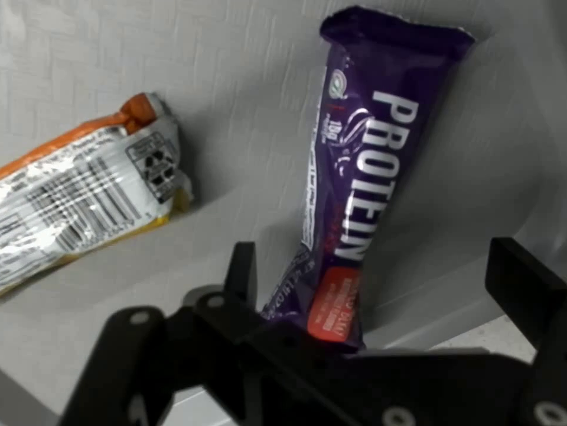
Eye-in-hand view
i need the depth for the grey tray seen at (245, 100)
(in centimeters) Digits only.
15.9
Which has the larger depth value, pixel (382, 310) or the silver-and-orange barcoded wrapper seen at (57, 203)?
pixel (382, 310)
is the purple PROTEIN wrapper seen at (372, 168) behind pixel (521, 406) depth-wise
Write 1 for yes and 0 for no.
1
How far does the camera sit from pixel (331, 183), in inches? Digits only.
5.9
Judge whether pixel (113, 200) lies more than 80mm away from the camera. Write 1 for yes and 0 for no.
1
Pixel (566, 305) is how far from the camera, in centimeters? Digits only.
10.4
